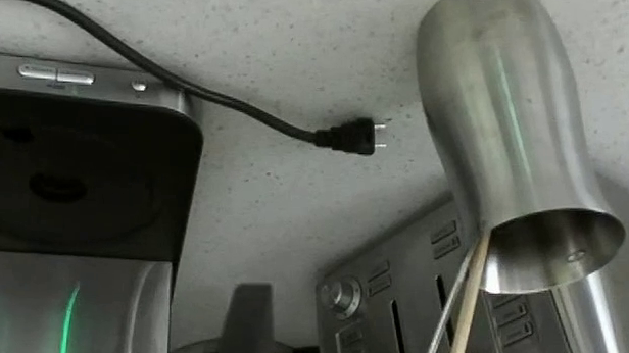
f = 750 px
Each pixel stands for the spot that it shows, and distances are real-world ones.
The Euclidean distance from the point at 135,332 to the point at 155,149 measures 15 cm.
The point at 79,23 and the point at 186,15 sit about 6 cm from each other.
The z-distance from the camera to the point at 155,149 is 46 cm.
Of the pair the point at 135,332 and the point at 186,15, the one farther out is the point at 135,332.
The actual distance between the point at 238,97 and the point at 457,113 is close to 15 cm.
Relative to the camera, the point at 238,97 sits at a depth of 48 cm.
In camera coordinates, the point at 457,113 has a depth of 39 cm.
